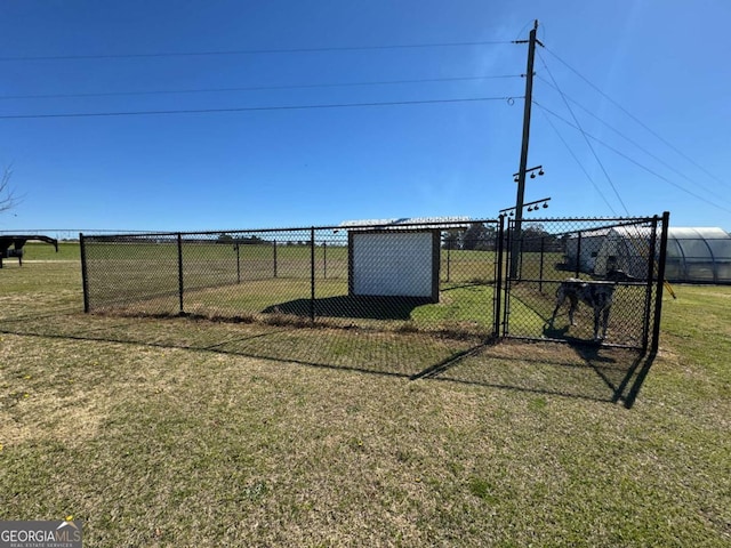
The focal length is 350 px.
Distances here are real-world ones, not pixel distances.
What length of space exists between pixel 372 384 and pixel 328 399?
1.84 feet

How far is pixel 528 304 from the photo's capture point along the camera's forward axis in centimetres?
885

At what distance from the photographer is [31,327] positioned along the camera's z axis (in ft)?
19.7

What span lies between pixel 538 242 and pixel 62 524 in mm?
12143

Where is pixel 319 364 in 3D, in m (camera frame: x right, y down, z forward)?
(-0.57, 1.12, 4.25)

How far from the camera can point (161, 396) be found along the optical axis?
3.36 meters

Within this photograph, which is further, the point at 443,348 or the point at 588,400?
the point at 443,348

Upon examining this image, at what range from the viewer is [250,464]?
2.34 metres

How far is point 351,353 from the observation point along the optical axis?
185 inches

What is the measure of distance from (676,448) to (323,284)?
1162cm

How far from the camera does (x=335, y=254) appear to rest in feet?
61.9

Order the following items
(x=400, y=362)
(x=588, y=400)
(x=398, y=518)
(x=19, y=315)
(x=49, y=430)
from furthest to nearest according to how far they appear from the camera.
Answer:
(x=19, y=315)
(x=400, y=362)
(x=588, y=400)
(x=49, y=430)
(x=398, y=518)

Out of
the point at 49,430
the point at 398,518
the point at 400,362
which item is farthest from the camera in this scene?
the point at 400,362

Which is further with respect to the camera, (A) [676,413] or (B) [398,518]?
(A) [676,413]

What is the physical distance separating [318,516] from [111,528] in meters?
1.08

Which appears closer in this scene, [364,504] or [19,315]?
[364,504]

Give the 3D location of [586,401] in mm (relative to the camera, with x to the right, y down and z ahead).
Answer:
(2107, 1214, 3295)

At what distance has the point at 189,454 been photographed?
2441 mm

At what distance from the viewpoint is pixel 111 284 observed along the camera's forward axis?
12289 millimetres

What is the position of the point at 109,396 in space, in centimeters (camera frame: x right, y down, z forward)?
(-250, 119, 336)

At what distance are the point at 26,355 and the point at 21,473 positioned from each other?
3.21 m

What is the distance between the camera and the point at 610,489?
2.12 metres

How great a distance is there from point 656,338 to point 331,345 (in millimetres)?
4422
